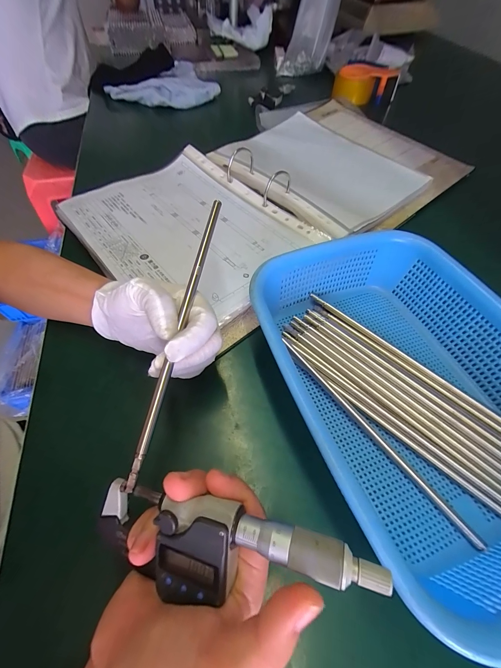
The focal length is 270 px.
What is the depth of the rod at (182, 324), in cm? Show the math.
Edges: (221, 201), (127, 493)
True size ≈ 23.5 cm
Size in pixels = √((221 − 127)² + (493 − 201)²) = 307 px
Distance from the camera = focal length × true size ÷ size in pixels = 270 × 23.5 ÷ 307 = 20.7 cm
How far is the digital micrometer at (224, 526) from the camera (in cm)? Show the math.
Edges: (103, 532), (392, 583)
True size ≈ 15.7 cm
Size in pixels = √((392 − 103)² + (583 − 532)²) = 293 px
Distance from the camera = focal length × true size ÷ size in pixels = 270 × 15.7 ÷ 293 = 14.5 cm
